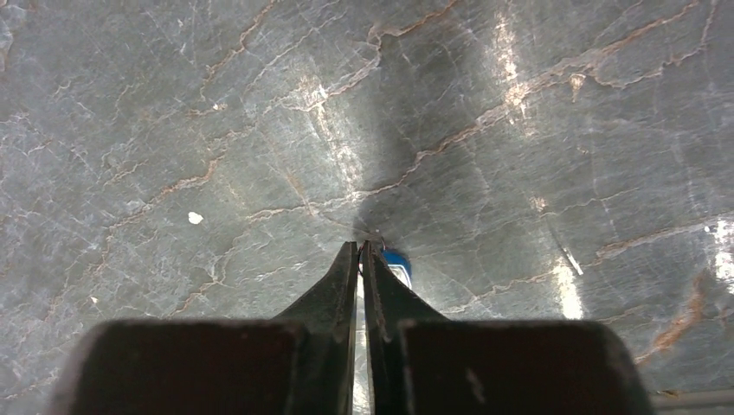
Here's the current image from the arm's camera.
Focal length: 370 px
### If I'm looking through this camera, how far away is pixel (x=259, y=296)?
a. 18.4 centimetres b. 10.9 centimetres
a

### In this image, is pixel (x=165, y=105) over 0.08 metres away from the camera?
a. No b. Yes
b

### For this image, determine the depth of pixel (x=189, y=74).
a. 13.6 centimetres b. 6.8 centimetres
a

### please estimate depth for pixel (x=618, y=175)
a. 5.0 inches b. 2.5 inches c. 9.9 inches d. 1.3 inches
a

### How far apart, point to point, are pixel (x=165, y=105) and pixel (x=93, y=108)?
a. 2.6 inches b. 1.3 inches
b

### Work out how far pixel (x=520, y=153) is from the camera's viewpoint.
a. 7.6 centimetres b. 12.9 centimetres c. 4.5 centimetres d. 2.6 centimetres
b

